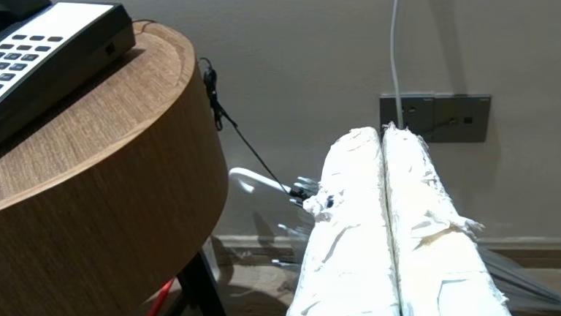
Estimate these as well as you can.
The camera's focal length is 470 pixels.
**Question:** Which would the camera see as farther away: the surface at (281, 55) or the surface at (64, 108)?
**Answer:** The surface at (281, 55)

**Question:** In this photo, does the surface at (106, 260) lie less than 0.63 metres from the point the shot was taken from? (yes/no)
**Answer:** Yes

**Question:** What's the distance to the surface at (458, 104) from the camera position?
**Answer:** 0.694 metres

